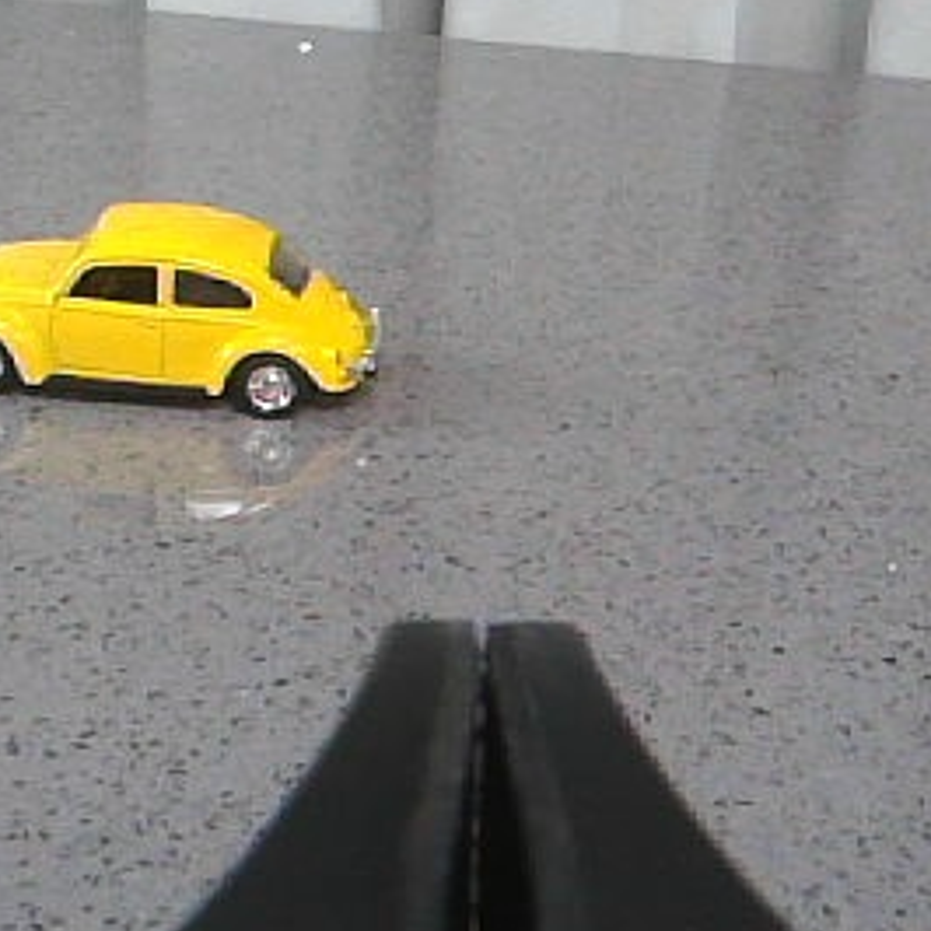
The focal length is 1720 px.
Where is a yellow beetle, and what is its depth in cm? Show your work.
Location: (183, 292)
Endpoints: (138, 383), (153, 205)
Apparent span = √((153 - 138)² + (383 - 205)²) = 179 px
Physical span ≈ 4.4 cm
Depth = focal length × physical span / apparent span = 1720 × 4.4 / 179 = 42.3 cm
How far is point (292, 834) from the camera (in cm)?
8.5
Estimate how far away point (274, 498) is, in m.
0.38
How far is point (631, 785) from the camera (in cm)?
9.1
